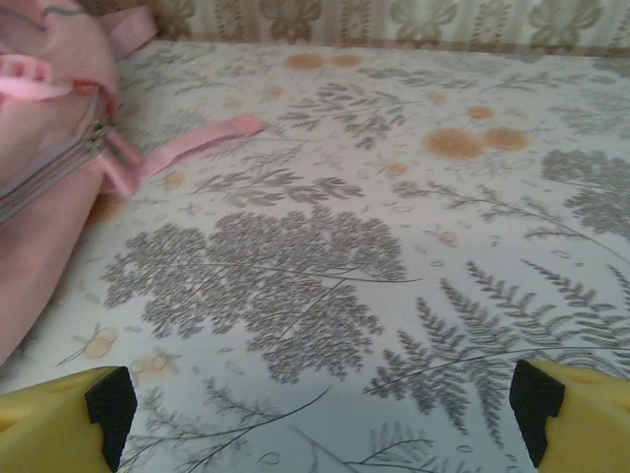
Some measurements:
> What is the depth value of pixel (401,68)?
about 36.2 centimetres
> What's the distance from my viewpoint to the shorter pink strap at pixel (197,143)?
about 27.1 centimetres
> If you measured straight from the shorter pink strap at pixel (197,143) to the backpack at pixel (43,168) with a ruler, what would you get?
about 10.0 centimetres
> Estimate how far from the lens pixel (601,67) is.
about 36.0 centimetres
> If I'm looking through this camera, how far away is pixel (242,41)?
about 44.5 centimetres
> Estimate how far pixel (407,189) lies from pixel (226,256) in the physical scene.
about 11.8 centimetres
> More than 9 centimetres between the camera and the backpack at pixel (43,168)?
yes
